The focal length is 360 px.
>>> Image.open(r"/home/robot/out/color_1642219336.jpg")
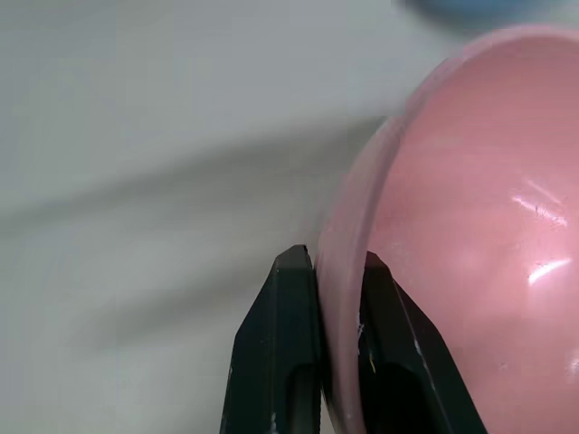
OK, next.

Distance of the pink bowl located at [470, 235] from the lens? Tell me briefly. Approximately 5.2in.
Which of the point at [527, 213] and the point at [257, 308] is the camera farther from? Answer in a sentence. The point at [527, 213] is the more distant one.
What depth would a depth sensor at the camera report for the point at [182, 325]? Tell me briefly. Depth: 5.1in.
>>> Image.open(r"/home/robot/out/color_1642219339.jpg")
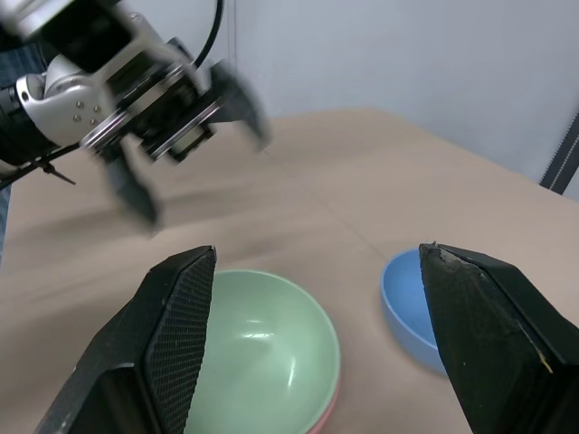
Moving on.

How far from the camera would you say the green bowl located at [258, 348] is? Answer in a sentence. Its depth is about 11.7in.
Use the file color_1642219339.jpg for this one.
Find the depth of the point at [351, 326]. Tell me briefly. Approximately 12.7in.
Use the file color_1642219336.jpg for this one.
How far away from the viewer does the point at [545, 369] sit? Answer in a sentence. That's 5.3in.
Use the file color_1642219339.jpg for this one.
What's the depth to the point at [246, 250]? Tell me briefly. Depth: 16.0in.
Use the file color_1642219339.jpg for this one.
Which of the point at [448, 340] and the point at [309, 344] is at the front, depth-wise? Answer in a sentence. The point at [448, 340] is nearer the lens.
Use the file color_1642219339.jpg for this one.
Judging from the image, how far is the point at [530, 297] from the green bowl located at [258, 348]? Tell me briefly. ~10.2in
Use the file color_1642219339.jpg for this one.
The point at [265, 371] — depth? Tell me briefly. 11.1in.
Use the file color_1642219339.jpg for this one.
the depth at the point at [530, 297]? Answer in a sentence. It's roughly 2.6in from the lens.
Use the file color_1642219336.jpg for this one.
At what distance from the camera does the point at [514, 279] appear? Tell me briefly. Close to 5.4in.
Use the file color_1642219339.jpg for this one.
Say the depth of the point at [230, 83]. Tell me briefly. 9.3in or so.
